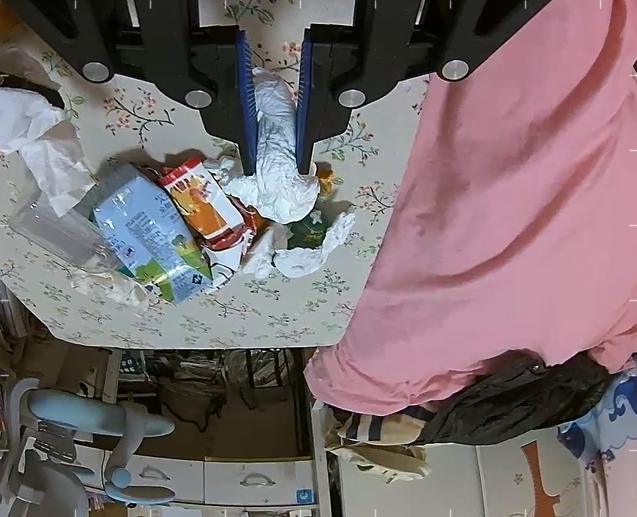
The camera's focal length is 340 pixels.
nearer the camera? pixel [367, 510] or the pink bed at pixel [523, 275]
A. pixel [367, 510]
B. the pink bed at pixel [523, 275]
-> B.
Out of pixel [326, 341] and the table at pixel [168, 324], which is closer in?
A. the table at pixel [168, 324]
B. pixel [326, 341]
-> A.
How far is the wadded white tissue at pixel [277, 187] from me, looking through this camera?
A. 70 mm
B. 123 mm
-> B.
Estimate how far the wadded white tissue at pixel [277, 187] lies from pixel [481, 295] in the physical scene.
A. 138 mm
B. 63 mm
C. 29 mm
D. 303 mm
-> D.
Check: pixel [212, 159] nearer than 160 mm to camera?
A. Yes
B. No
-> B.
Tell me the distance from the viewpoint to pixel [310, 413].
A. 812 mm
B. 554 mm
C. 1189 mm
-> C.
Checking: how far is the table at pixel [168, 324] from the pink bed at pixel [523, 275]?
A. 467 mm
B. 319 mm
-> A.
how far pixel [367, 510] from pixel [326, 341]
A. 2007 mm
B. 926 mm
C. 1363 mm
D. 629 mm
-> B.
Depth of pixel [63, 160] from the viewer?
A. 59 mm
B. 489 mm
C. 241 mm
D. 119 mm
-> D.
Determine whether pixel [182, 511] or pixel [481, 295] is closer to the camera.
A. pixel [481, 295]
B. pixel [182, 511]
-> A.
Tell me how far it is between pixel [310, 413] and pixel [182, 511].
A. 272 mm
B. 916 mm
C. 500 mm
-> B.
